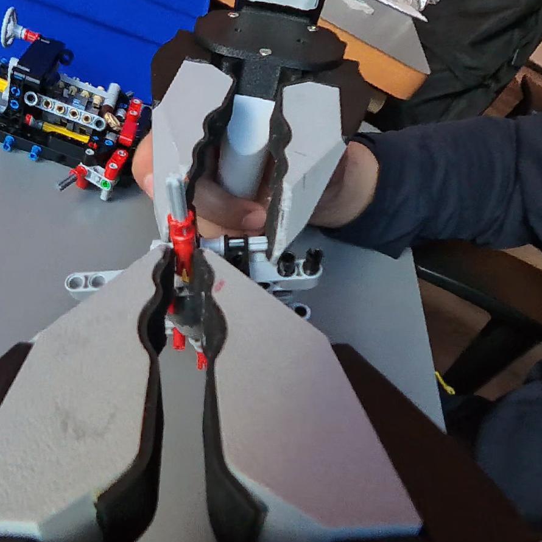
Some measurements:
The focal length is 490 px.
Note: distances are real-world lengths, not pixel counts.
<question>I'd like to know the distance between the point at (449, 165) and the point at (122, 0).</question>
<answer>0.261 metres</answer>
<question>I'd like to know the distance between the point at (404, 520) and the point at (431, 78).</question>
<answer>1.058 metres</answer>
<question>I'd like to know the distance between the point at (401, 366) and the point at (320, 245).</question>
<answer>0.103 metres</answer>
